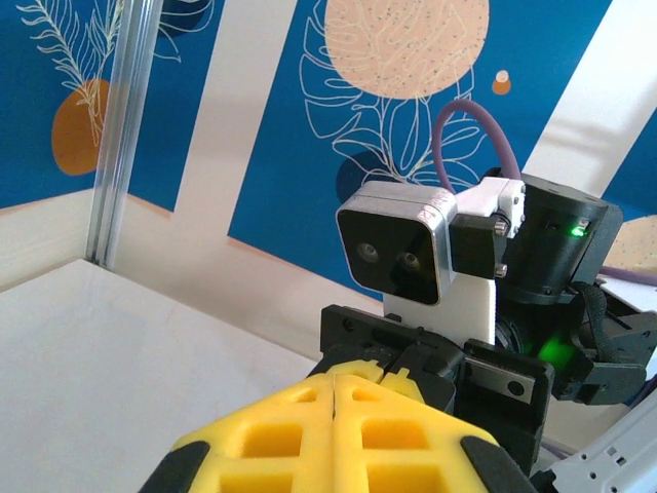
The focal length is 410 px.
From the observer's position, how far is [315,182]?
68.1 centimetres

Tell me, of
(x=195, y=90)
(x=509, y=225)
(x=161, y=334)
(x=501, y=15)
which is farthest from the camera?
(x=195, y=90)

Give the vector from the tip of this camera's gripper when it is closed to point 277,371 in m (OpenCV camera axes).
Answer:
(-0.084, 0.167, 0.555)

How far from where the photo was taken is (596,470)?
15.41 inches

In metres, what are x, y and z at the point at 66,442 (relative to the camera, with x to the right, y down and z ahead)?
(-0.282, 0.210, 0.428)

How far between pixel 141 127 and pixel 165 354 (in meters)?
0.398

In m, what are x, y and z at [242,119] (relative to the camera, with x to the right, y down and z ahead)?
(-0.144, -0.211, 0.674)

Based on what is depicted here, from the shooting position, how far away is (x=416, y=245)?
14.4cm

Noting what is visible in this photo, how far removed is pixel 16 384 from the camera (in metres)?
0.468

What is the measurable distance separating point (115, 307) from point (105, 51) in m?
0.403

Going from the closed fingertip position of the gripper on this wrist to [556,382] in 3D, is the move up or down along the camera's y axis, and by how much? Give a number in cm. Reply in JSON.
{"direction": "down", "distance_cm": 4.6}

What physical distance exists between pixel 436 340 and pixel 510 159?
91 millimetres

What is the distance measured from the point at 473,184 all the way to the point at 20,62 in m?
0.642

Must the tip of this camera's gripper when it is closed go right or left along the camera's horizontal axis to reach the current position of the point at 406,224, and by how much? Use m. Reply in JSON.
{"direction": "right", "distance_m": 0.025}

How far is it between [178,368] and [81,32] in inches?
19.65

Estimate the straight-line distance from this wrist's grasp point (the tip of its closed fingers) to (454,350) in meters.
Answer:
0.081

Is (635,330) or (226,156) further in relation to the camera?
(226,156)

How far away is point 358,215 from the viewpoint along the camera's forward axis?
0.497 ft

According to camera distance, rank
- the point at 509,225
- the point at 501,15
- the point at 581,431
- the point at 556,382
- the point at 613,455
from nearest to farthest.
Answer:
the point at 509,225 < the point at 556,382 < the point at 613,455 < the point at 501,15 < the point at 581,431

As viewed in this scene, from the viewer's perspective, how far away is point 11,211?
57.2 centimetres

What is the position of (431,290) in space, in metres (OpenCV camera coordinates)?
(0.038, 0.017, 0.151)

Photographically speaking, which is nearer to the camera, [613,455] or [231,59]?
[613,455]

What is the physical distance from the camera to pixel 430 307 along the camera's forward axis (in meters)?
0.177

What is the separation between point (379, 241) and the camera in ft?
0.501

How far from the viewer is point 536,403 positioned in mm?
153

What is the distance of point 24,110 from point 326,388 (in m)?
0.639

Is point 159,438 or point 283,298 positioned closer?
point 159,438
